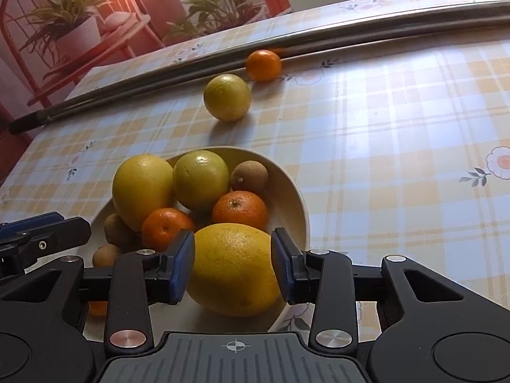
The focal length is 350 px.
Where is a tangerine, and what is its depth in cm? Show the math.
Pixel: (238, 206)
Edge pixels: (215, 205), (267, 212)
Span in pixels = sqrt((267 - 215)^2 + (212 - 205)^2) = 52 px
Actual span: about 3.6 cm
Distance = focal length * actual span / span in pixels = 350 * 3.6 / 52 = 24.2 cm
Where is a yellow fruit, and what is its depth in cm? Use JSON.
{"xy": [233, 280], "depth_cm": 17.1}
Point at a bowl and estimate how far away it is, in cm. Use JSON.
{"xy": [285, 204], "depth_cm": 23.4}
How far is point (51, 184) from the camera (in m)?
0.431
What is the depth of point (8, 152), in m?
0.961
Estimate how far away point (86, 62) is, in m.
0.976
